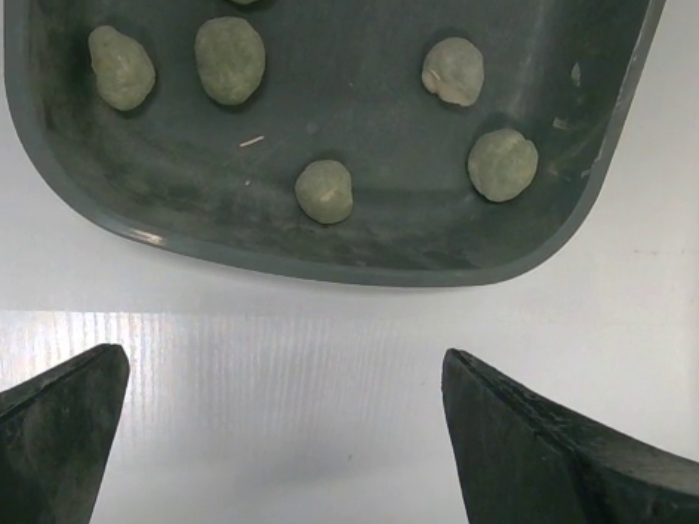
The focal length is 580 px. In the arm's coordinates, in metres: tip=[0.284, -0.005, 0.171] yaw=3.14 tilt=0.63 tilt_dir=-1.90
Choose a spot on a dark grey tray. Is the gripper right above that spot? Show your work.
Dark grey tray: at (559, 5)
Where the gripper would land: (257, 271)
Gap right in the image ≈ 0.164 m
Gap up in the image ≈ 0.117 m
Image right, in the arm's axes = (cos(yaw), sin(yaw)) = (cos(3.14), sin(3.14)) = (-1.000, 0.002)
Image up, in the arm's axes = (-sin(yaw), cos(yaw)) = (-0.002, -1.000)
Move = gap right · image right + gap up · image up = 0.164 · (-1.000, 0.002) + 0.117 · (-0.002, -1.000) = (-0.164, -0.117) m
Goal = tip + move = (0.284, -0.005) + (-0.164, -0.117) = (0.120, -0.122) m
Length of the move = √((-0.164)² + (-0.117)²) = 0.201 m
Lined up (within 0.02 m)? 0.201 ≥ 0.02, so no
